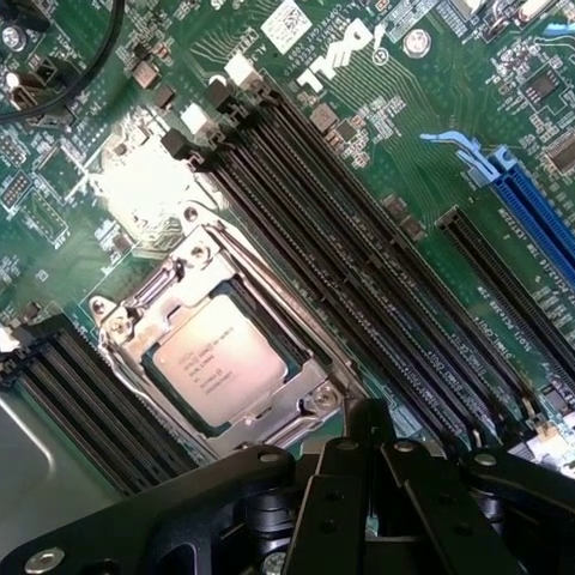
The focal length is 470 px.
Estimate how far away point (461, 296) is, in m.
0.158
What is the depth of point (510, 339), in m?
0.159
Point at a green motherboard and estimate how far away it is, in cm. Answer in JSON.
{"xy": [421, 180], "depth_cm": 15.2}
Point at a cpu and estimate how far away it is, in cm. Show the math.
Pixel: (215, 365)
Opposite edges: (185, 323), (253, 404)
Size in pixels = √((253 - 185)² + (404 - 323)²) = 106 px
True size ≈ 3.9 cm
Depth = focal length × true size / size in pixels = 470 × 3.9 / 106 = 17.3 cm
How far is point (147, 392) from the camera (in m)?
0.188
